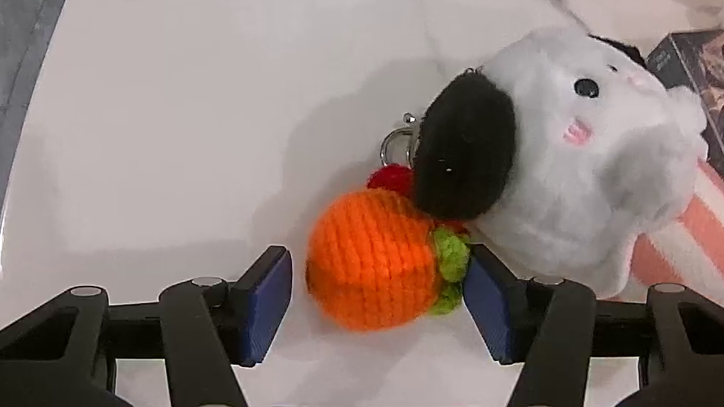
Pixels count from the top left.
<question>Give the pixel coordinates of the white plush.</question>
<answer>x=564, y=163</answer>
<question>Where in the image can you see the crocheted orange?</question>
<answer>x=372, y=268</answer>
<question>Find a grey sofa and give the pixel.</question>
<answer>not in the image</answer>
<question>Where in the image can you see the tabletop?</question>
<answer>x=267, y=0</answer>
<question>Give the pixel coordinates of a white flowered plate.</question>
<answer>white flowered plate not visible</answer>
